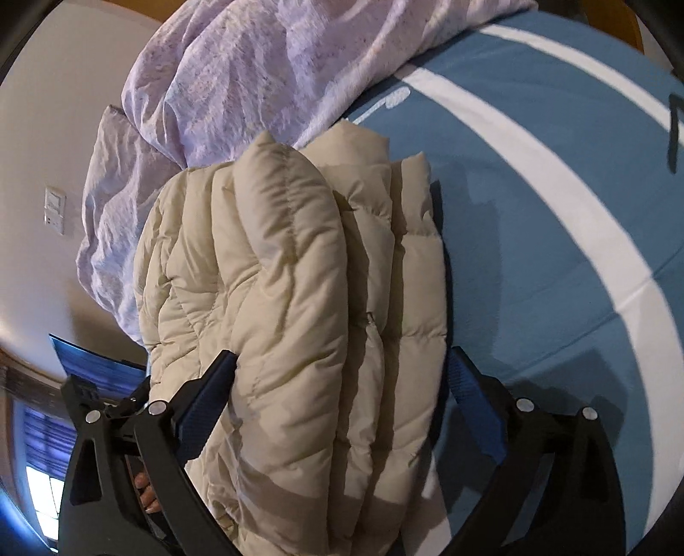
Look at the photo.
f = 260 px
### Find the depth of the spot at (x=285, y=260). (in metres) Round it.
0.09 m

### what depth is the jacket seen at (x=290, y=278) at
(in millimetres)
91 mm

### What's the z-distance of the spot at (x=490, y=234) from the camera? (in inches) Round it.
5 in

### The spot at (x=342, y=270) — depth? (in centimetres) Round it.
9 cm

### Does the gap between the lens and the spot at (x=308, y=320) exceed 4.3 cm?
yes

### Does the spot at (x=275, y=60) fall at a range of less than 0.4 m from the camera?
yes

